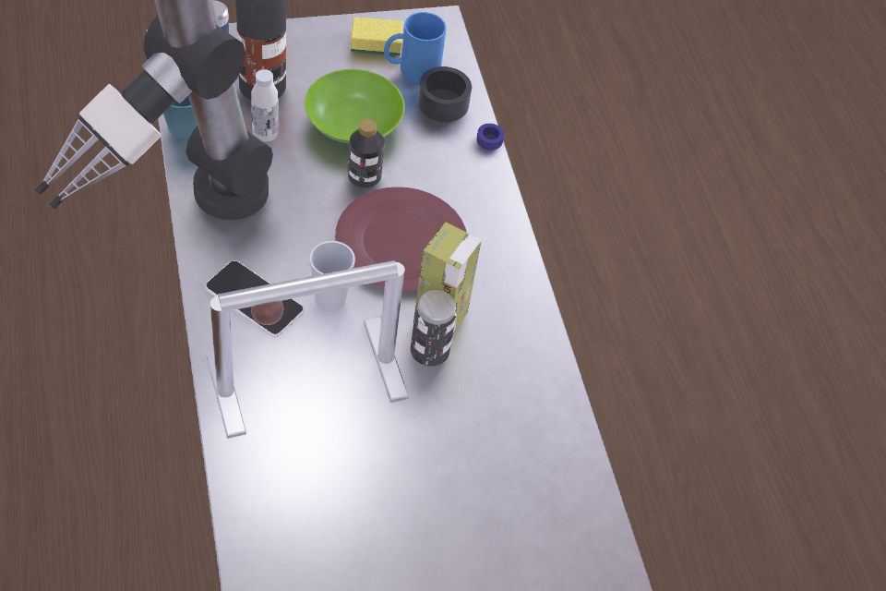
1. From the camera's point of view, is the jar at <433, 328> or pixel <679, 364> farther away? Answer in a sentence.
Pixel <679, 364> is further.
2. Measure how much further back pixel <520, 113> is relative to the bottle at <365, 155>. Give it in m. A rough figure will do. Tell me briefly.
1.5 m, approximately.
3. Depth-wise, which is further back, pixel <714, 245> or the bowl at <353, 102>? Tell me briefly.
pixel <714, 245>
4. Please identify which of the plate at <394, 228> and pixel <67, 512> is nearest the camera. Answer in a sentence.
I'd say the plate at <394, 228>.
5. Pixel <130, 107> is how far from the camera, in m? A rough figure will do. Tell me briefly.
Close to 1.9 m.
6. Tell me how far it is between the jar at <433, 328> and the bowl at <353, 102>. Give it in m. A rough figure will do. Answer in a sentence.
The distance is about 0.6 m.
